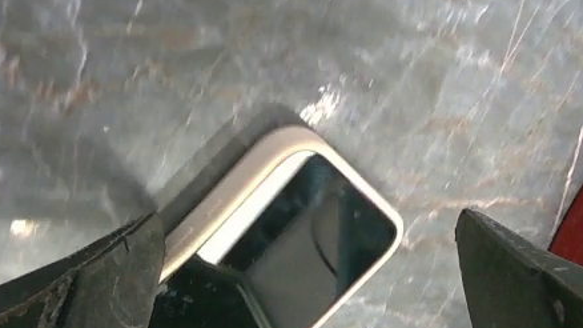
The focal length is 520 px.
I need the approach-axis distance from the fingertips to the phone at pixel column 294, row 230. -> 1 centimetre.
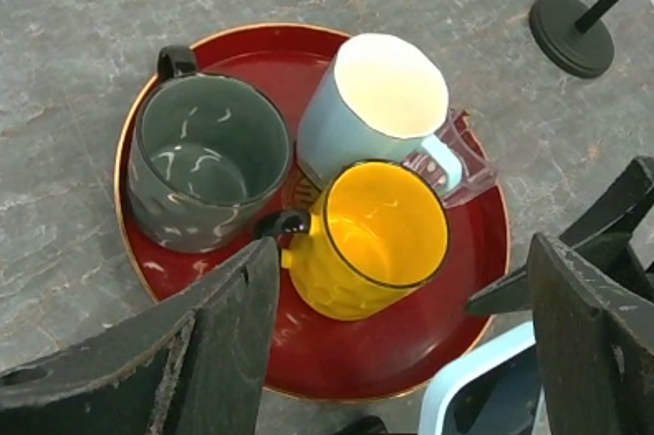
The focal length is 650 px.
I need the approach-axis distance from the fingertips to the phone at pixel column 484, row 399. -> 2 centimetres.
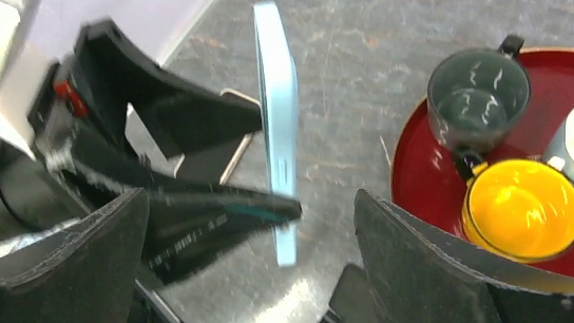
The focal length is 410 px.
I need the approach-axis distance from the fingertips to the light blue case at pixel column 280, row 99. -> 4 centimetres.
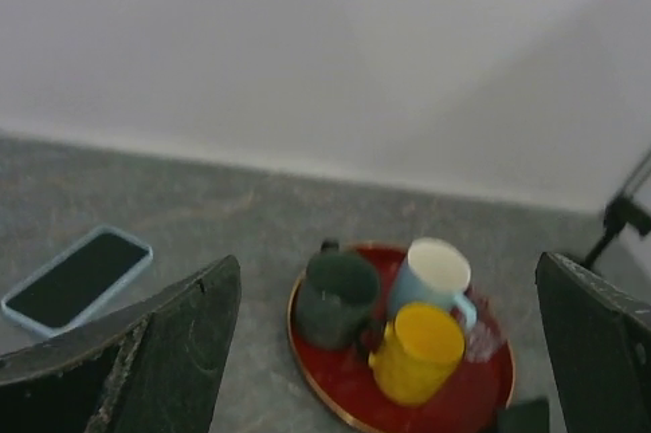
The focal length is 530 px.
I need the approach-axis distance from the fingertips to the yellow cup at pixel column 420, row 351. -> 15 centimetres.
